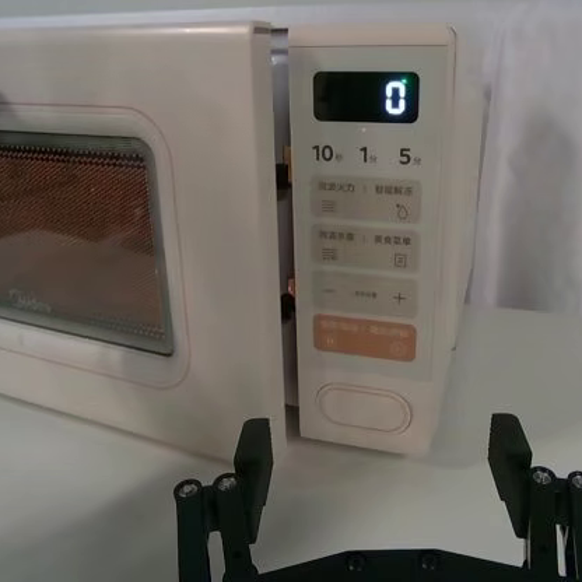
Q1. Give me a length estimate for the button @ (350, 406).
a. 13cm b. 6cm c. 3cm
A1. b.

